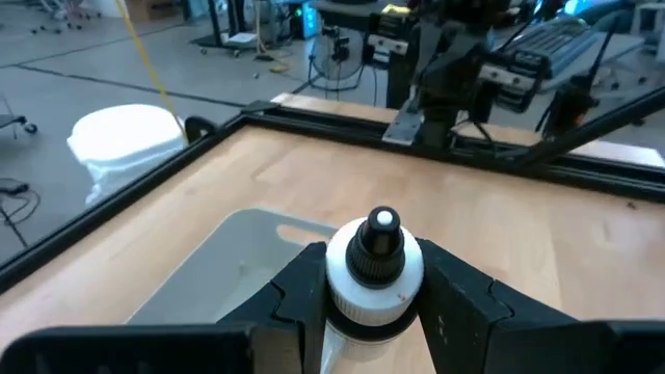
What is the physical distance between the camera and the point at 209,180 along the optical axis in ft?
1.699

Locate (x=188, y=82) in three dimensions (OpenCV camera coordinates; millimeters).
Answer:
(-1499, -1106, 3428)

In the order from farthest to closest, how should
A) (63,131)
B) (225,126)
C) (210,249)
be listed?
(63,131) > (225,126) > (210,249)

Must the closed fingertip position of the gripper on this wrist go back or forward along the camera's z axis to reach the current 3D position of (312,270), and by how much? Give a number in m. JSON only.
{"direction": "back", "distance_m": 0.028}

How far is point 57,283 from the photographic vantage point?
360mm

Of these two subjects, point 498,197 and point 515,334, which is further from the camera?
point 498,197

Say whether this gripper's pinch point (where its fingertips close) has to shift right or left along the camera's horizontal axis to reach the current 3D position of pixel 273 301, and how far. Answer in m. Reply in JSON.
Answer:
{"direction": "left", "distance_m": 0.022}

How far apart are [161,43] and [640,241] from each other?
222.15 inches

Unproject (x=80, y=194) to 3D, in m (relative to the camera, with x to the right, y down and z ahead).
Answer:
(-1.476, 0.024, 1.932)

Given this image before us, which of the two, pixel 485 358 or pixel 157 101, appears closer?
pixel 485 358

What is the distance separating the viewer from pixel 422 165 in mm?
550

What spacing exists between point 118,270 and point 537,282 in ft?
1.507

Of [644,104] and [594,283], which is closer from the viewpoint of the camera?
[594,283]

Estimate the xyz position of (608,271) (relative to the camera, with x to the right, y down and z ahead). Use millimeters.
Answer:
(302, 90, 368)

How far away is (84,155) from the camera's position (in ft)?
3.549

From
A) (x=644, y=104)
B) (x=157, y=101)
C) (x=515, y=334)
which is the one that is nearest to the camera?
(x=515, y=334)

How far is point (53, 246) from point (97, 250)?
0.046m

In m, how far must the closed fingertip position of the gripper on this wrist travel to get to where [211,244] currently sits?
0.238

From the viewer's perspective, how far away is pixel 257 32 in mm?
4455

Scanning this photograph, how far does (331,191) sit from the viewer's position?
49.4 cm

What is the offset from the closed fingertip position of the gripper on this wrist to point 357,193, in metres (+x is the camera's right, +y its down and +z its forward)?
(0.023, -0.015, 0.379)

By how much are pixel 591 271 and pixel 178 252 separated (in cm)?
47.0

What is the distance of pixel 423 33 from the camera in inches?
12.69

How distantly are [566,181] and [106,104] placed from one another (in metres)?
3.627

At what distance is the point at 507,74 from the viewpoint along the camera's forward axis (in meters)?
0.320

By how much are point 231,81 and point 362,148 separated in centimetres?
323.3

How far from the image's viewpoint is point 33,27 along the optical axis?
16.768 ft
